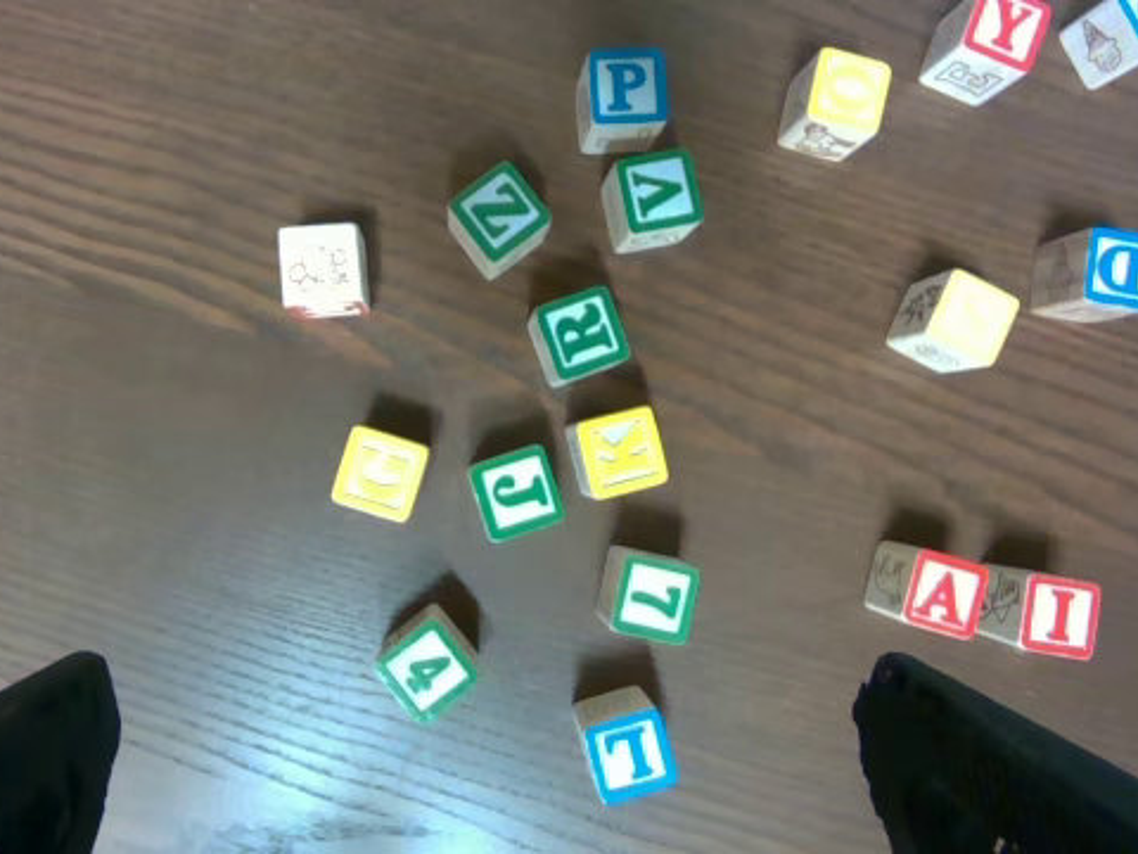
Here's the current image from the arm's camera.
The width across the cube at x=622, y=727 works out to 0.032 m.
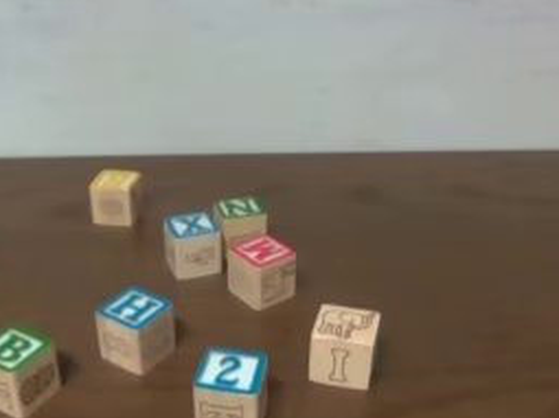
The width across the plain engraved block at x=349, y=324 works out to 0.030 m.
